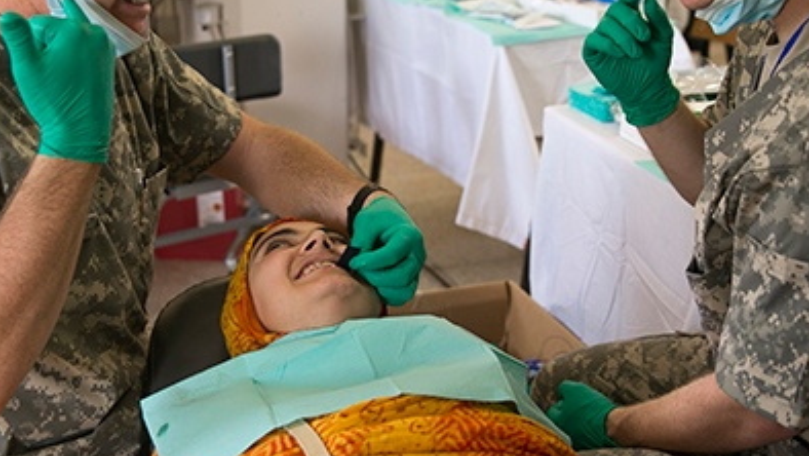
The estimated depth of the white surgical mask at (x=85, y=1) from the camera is 1.5 meters.
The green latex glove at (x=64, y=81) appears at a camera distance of 1.4 meters.
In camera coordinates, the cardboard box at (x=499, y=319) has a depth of 2.1 meters.
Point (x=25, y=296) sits 1.4 meters from the camera.
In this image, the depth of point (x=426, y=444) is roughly 1.4 meters.
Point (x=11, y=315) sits 1.4 meters from the camera.
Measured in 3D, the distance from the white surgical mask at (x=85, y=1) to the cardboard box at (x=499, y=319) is 0.8 meters.
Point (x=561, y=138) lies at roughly 2.2 meters from the camera.
